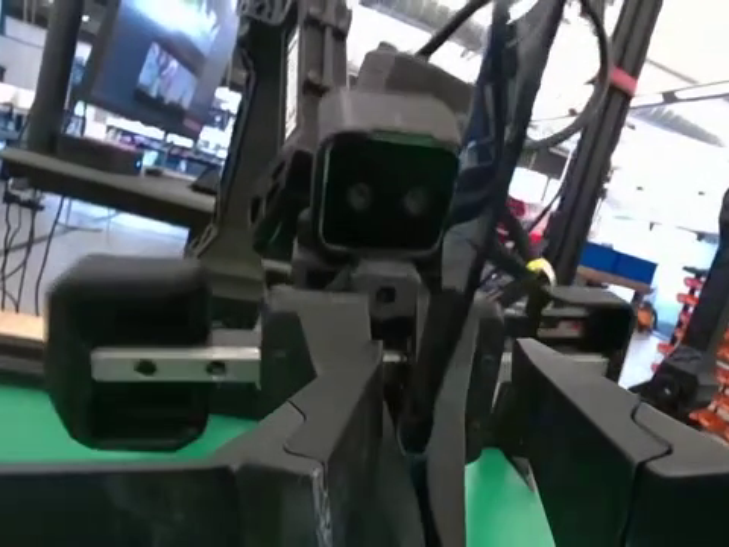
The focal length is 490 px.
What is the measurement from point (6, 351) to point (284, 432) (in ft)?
1.883

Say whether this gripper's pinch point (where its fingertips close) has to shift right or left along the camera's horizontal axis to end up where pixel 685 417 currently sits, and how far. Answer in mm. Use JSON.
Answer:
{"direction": "right", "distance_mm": 404}

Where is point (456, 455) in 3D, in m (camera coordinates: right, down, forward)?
(0.023, 0.044, 0.118)

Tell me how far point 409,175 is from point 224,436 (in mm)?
389

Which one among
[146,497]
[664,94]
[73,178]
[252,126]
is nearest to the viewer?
[146,497]

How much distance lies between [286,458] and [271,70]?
1.416 feet

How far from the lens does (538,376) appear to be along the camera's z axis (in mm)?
86

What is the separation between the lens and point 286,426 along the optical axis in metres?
0.067

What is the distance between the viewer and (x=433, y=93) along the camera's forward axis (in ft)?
0.717

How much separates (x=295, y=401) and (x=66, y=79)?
1119mm

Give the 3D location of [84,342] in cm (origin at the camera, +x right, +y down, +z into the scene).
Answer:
(-8.1, 2.0, 15.0)

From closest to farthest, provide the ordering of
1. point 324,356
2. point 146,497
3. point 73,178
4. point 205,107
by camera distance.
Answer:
point 146,497 < point 324,356 < point 73,178 < point 205,107

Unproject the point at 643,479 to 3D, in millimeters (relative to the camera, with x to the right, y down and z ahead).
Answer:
(33, 25, 55)

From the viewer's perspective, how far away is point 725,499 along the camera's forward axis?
0.042 meters

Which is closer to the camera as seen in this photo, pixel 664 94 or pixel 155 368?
pixel 155 368

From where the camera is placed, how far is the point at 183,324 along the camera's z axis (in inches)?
6.22

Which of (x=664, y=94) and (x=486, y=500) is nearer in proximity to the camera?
(x=486, y=500)

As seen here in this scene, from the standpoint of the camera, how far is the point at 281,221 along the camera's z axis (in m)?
0.278

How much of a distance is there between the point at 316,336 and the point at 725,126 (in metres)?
4.600

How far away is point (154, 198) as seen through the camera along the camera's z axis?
36.81 inches

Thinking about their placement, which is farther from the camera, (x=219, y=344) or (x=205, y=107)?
(x=205, y=107)

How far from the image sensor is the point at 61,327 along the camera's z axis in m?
0.146

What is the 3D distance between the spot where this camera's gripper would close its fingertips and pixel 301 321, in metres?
0.052

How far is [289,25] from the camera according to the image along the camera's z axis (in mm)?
399

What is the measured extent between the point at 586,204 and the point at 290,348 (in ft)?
1.607

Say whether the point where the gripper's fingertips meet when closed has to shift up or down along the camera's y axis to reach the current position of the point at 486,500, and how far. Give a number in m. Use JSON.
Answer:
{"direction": "down", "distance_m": 0.206}

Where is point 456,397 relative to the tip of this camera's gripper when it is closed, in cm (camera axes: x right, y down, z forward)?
(0.4, 1.3, 2.2)
